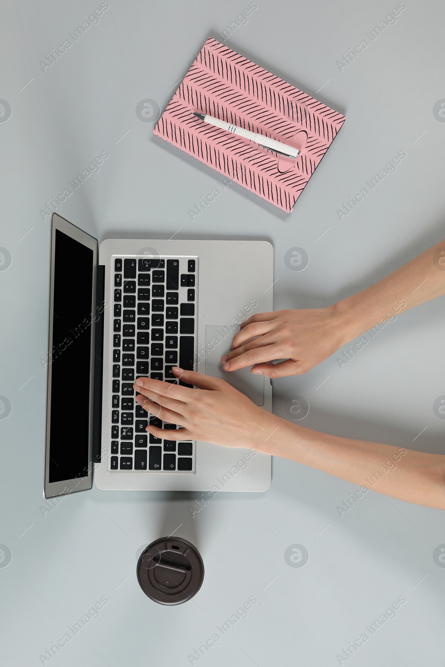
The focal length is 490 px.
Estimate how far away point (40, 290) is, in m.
0.672
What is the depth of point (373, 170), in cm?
66.5
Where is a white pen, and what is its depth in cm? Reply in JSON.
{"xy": [251, 137], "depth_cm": 65.0}
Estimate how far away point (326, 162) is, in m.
0.664
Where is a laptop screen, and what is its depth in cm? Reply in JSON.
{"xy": [71, 359], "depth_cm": 56.3}
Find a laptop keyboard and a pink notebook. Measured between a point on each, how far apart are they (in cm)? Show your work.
Laptop keyboard: at (150, 356), depth ~ 62.9 cm
Pink notebook: at (253, 113), depth ~ 65.7 cm
Gap across the image ~ 34.8 cm
Depth gap = 65.7 - 62.9 = 2.8 cm
Total distance = sqrt(gap across the image**2 + depth gap**2) = sqrt(34.8**2 + 2.8**2) = 34.9 cm
